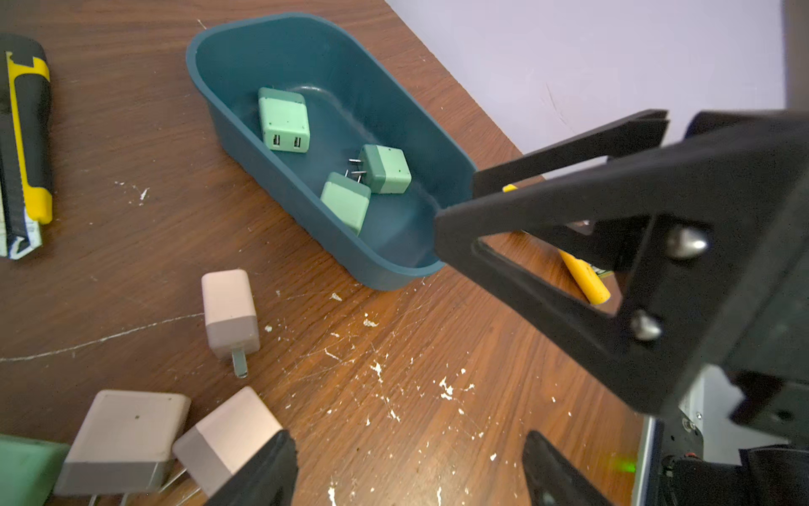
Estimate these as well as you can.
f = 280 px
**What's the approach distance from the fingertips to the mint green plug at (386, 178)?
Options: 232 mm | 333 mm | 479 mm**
232 mm

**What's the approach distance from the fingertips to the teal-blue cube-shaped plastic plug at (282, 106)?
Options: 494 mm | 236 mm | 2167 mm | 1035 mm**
236 mm

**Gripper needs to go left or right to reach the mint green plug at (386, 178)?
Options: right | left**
left

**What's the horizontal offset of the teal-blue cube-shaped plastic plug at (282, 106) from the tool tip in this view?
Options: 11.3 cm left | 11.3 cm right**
11.3 cm left

